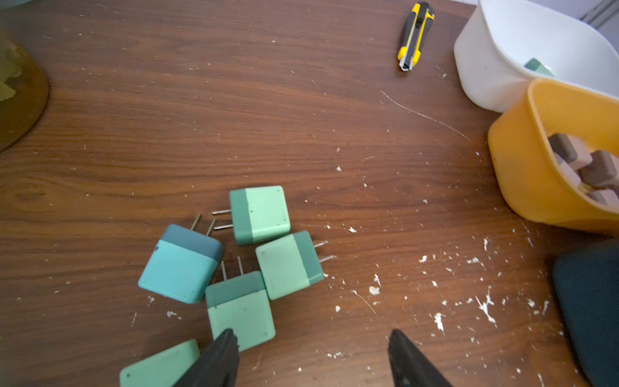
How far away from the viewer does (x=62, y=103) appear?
0.205 meters

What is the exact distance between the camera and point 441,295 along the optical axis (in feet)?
0.709

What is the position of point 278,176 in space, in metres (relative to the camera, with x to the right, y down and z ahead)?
(-0.032, -0.033, 0.225)

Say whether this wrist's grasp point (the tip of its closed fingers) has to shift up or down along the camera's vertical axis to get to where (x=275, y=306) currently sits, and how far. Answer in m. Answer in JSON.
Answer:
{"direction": "down", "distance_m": 0.025}

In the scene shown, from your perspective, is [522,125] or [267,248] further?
[522,125]

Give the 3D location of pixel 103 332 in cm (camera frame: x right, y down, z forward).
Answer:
(-14.9, 8.1, 15.5)

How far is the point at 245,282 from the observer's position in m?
0.160

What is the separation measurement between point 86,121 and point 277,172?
0.183 metres

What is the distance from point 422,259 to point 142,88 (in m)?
0.336

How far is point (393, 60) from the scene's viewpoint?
0.327 meters

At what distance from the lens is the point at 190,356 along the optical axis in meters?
0.141

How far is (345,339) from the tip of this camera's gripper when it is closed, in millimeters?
108

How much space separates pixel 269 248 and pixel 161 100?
19.2cm

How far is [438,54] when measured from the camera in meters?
0.354

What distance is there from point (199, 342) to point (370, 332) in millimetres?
139

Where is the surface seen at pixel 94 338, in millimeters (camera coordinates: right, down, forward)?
(-153, 84, 153)

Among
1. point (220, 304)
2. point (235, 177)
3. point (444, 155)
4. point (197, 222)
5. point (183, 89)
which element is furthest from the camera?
point (444, 155)

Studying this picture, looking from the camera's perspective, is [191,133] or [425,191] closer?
[191,133]

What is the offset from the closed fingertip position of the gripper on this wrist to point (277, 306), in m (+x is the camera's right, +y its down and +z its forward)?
(-0.027, 0.025, 0.088)

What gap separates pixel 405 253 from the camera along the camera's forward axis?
0.734 feet

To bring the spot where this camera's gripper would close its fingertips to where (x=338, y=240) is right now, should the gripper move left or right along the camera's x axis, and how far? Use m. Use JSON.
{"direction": "right", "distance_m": 0.027}

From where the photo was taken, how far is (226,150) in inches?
8.76

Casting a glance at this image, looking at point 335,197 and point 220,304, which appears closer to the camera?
point 220,304

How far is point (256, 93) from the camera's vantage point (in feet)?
0.837

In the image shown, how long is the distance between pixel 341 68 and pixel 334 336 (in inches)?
11.99

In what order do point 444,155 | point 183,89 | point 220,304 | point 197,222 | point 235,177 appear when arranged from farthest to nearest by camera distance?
1. point 444,155
2. point 183,89
3. point 235,177
4. point 197,222
5. point 220,304
